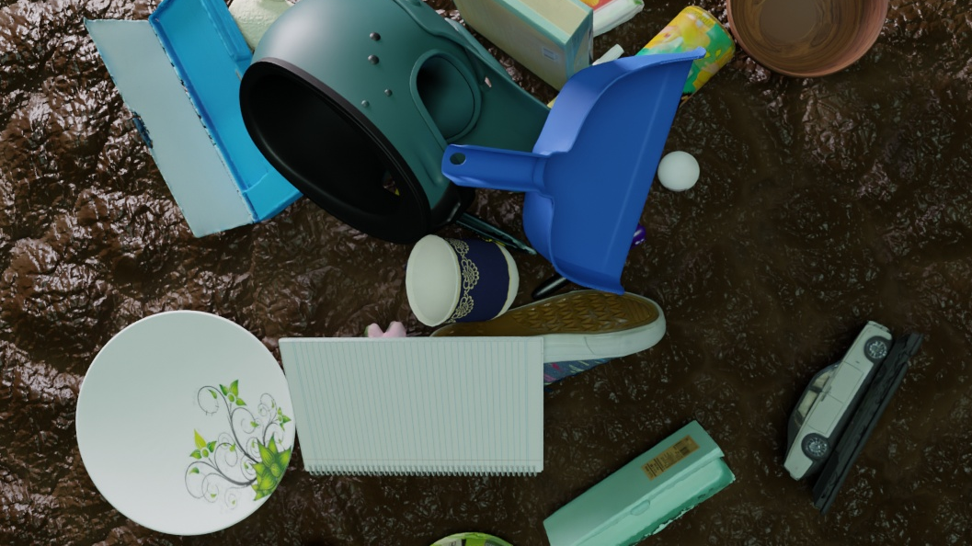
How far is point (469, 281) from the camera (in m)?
0.791
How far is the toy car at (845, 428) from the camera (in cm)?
81.5
